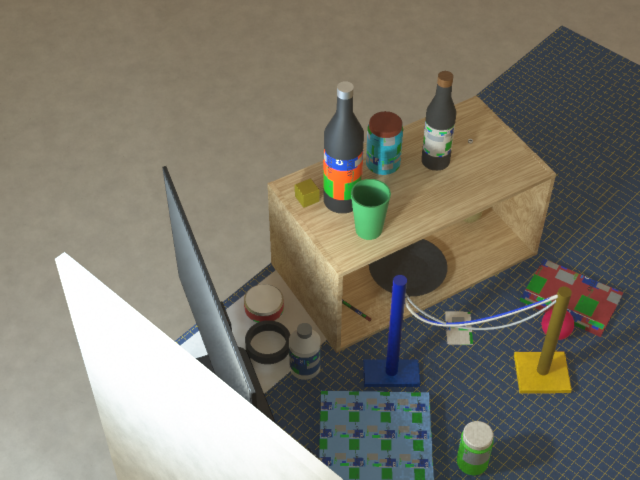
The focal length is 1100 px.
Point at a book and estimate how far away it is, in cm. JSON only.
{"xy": [585, 299], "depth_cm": 236.4}
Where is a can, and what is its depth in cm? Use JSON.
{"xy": [263, 303], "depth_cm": 232.4}
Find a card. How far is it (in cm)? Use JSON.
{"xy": [458, 333], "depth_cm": 231.9}
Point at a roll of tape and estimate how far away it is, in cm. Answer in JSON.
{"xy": [267, 327], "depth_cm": 231.2}
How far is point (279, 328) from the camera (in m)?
2.301
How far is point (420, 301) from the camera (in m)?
2.362
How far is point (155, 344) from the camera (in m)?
1.769
